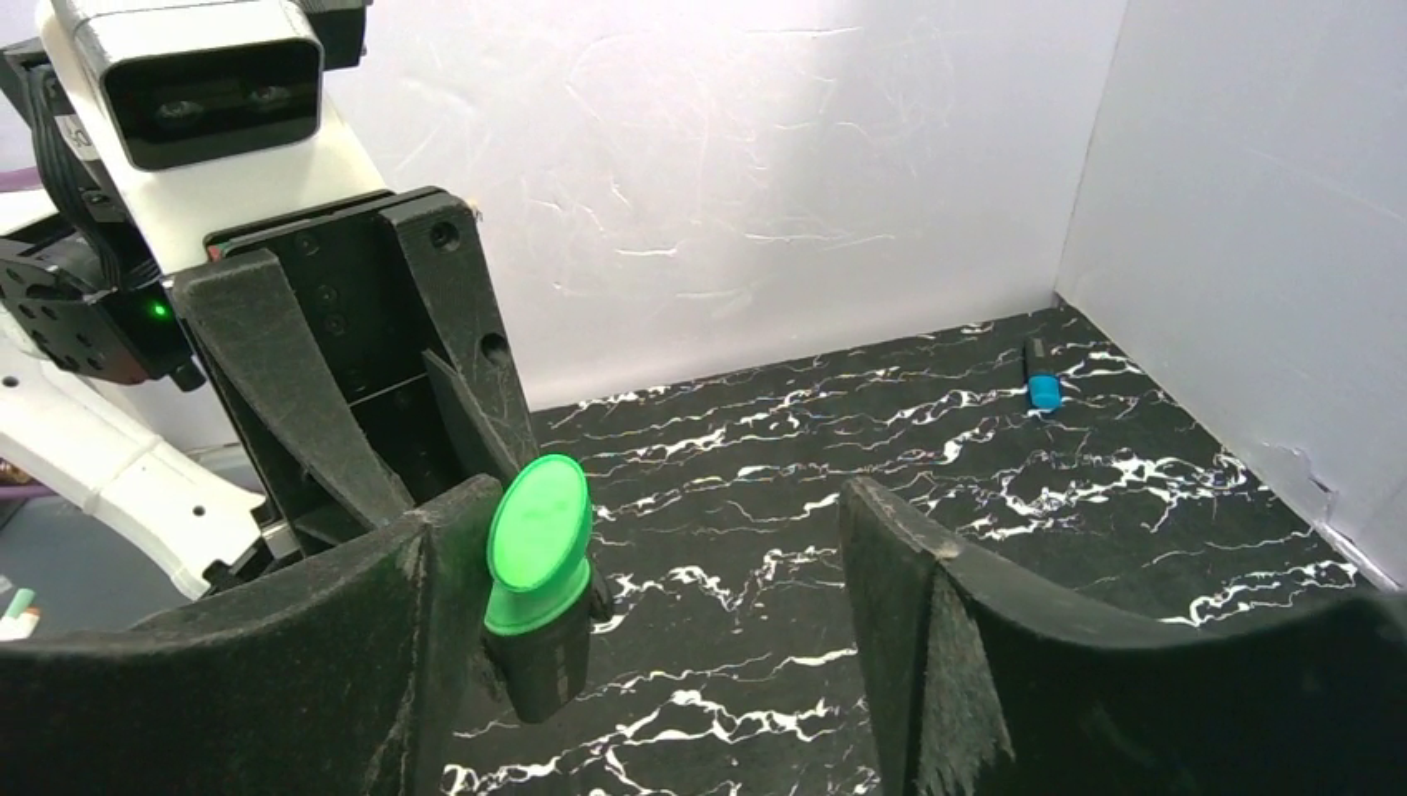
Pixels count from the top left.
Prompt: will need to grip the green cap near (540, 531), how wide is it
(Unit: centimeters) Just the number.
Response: 1.8

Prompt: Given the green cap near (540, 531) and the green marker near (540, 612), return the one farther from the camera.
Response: green marker

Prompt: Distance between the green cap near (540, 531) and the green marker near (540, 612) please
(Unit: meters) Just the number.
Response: 0.033

